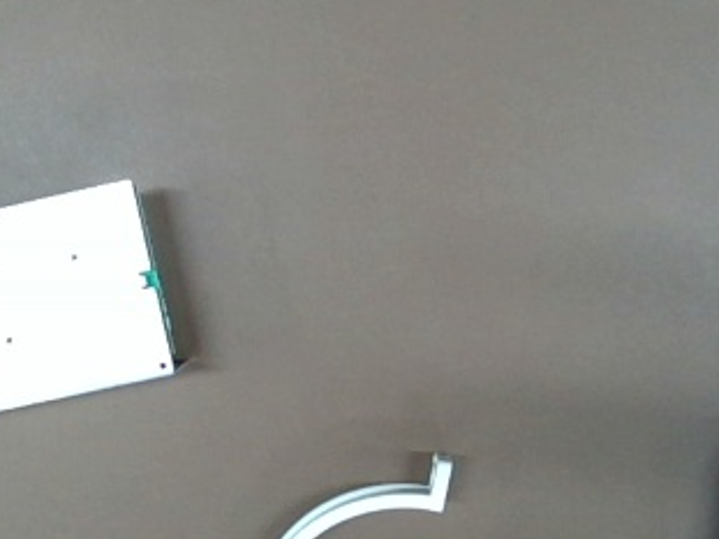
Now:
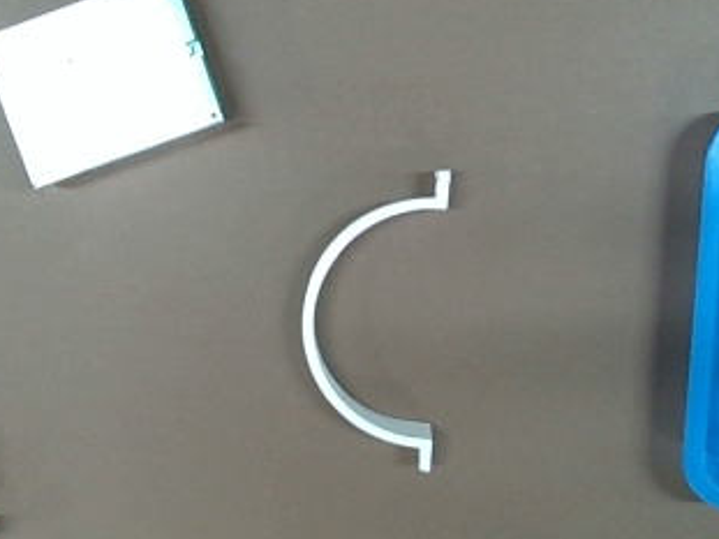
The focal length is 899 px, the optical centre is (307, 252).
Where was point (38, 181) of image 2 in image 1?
out of view
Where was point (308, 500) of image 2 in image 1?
out of view
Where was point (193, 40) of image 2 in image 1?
[149, 269]
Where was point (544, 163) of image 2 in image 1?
[570, 457]
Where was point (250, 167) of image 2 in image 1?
[205, 419]
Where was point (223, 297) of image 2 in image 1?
out of view
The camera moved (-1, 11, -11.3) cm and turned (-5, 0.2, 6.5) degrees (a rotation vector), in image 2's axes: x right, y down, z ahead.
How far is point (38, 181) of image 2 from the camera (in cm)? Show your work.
Match in image 1: out of view, so can't triangulate
Depth by eye ≈ 57.0 cm
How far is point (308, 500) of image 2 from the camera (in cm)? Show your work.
Match in image 1: out of view, so can't triangulate
Depth by eye ≈ 62.9 cm
